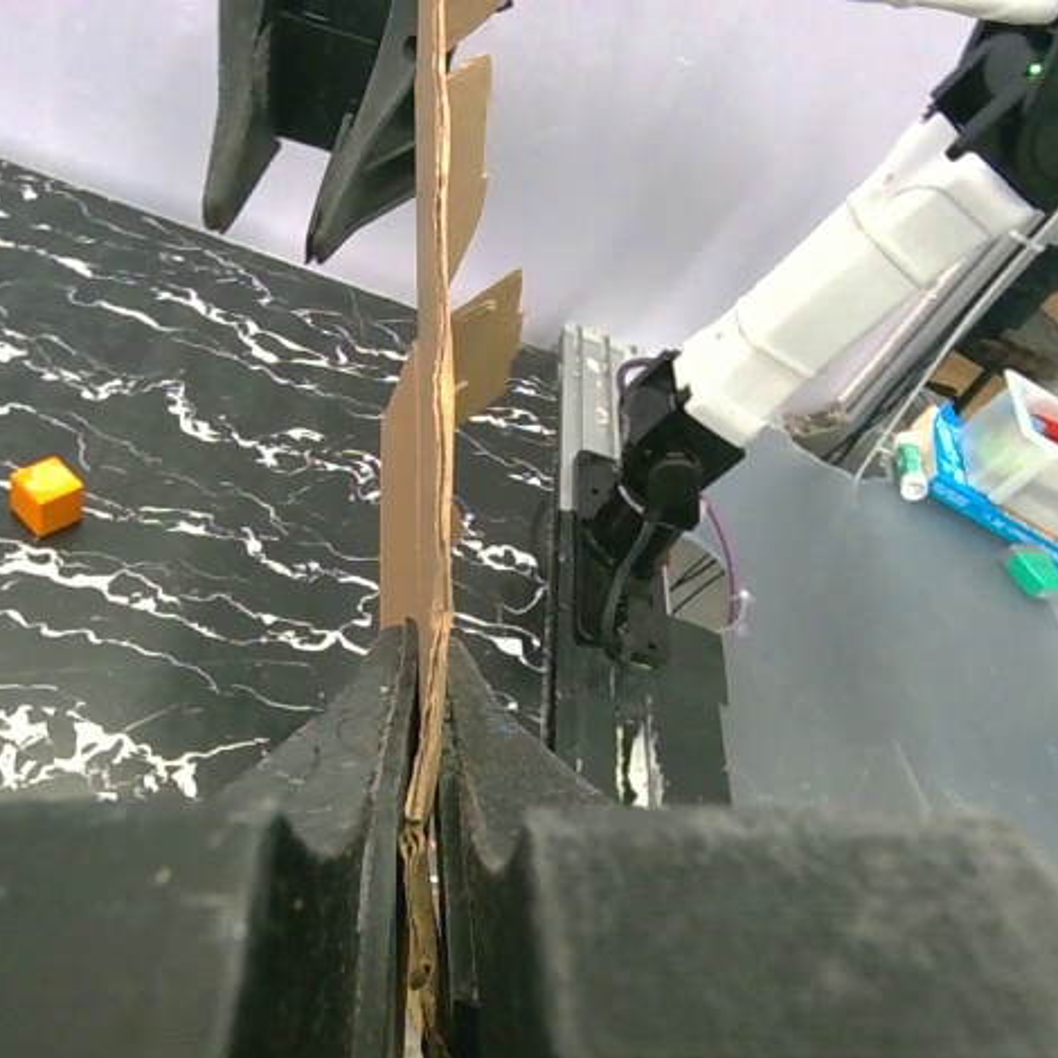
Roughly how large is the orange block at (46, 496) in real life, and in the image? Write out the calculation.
Real size ~ 4.3 cm
Opposite edges: (12, 510), (81, 483)
Size in pixels = sqrt((81 - 12)**2 + (510 - 483)**2) = 74 px
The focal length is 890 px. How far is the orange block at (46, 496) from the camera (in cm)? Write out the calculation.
Depth = focal length * real size / size in pixels = 890 * 4.3 / 74 = 51.7 cm
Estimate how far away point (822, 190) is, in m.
0.738
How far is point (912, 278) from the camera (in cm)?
46.3
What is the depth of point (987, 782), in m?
0.633
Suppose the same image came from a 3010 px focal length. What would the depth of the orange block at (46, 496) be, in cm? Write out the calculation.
Depth = focal length * real size / size in pixels = 3010 * 4.3 / 74 = 174.9 cm
